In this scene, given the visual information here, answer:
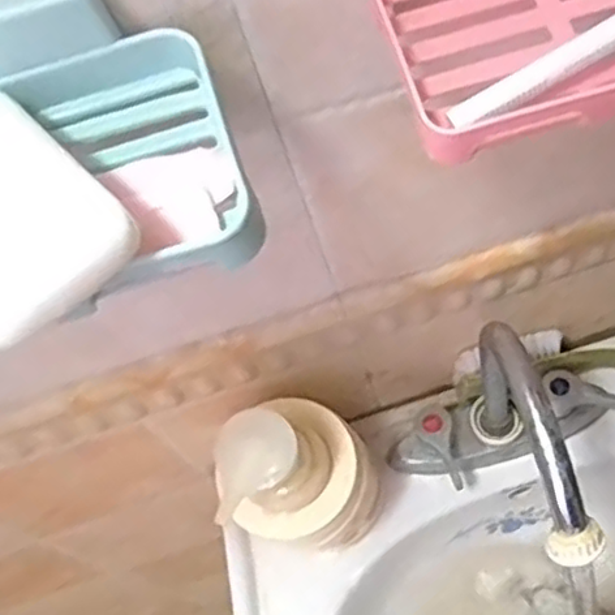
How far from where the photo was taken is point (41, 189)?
0.830ft

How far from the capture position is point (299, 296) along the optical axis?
468mm

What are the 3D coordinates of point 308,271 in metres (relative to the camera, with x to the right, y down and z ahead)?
(0.002, -0.019, 0.452)

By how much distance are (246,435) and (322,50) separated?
0.21m

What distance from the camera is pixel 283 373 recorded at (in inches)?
21.47

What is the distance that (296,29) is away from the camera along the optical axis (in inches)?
12.52

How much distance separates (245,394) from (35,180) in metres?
0.31

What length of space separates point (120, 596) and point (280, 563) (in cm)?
32.4

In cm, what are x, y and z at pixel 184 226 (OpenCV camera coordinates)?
(-3.7, -2.5, 26.6)

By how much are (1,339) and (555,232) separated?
0.34 m

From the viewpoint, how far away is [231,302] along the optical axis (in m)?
0.46

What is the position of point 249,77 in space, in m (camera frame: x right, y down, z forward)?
(-0.020, -0.090, 0.333)

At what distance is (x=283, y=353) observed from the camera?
517 mm

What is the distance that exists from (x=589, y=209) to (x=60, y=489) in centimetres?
41.3

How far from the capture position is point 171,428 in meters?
0.56

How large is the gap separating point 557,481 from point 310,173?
19.4 centimetres

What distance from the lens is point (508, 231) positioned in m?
0.48

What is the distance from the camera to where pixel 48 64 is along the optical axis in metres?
0.29
